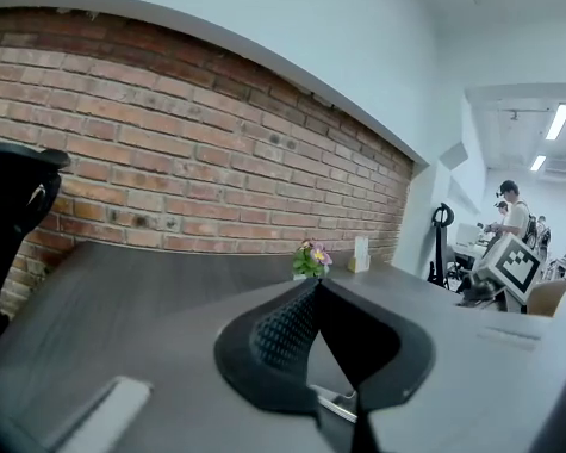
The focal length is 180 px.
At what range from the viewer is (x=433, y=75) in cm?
79.0

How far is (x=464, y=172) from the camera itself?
1491 mm

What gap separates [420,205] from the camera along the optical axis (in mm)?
1088

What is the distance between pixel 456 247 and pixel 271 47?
269.8 centimetres

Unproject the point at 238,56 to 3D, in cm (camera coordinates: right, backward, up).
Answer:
(-17.9, -45.3, 55.5)

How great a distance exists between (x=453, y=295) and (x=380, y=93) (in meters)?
0.93

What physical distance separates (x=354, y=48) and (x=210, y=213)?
33.25 inches

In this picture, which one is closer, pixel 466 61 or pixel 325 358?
pixel 325 358

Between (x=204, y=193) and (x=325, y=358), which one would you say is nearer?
(x=325, y=358)

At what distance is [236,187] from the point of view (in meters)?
0.61

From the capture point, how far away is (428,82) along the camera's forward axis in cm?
77.5

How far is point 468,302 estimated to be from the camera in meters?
0.16

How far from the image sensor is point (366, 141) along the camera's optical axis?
0.80 m

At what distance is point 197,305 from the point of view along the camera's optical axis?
1.252ft

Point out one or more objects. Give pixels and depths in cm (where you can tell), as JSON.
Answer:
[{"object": "big grey table", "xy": [151, 287]}, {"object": "brick wall", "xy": [175, 166], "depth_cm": 50.6}, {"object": "small card", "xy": [361, 254], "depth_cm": 69.4}]

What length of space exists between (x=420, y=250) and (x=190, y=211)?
141.9 cm

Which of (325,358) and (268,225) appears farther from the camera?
(268,225)

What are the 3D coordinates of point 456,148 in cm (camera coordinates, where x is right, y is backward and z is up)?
(126.7, -86.2, 54.2)
